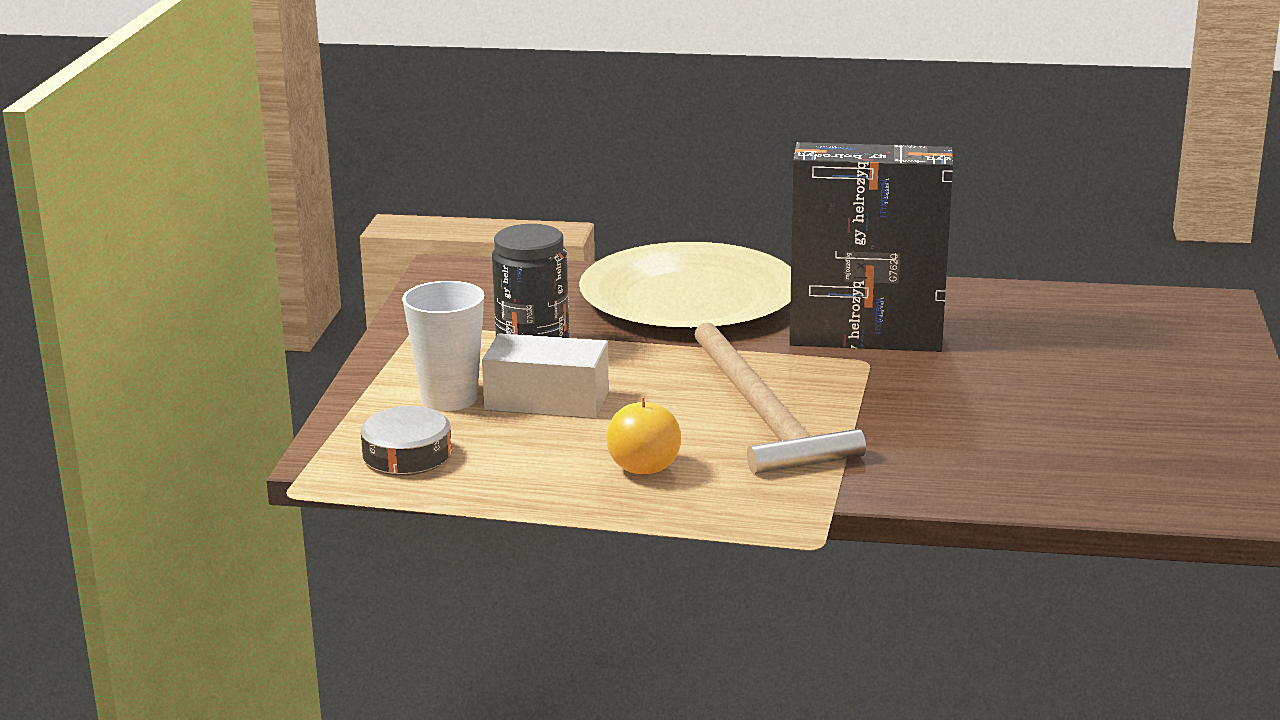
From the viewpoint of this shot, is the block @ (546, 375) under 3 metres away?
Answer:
yep
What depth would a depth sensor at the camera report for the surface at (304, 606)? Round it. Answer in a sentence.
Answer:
The surface at (304, 606) appears at a camera distance of 2.6 metres.
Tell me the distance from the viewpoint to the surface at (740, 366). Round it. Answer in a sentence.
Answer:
The estimated depth of the surface at (740, 366) from the camera is 2.0 metres.
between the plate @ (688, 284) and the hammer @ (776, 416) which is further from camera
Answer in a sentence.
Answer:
Of the plate @ (688, 284) and the hammer @ (776, 416), the one farther from the camera is the plate.
